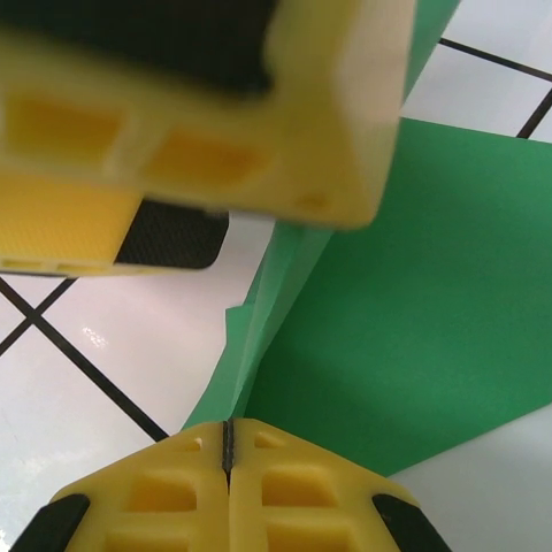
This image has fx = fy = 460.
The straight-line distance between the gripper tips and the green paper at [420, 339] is 3 inches.
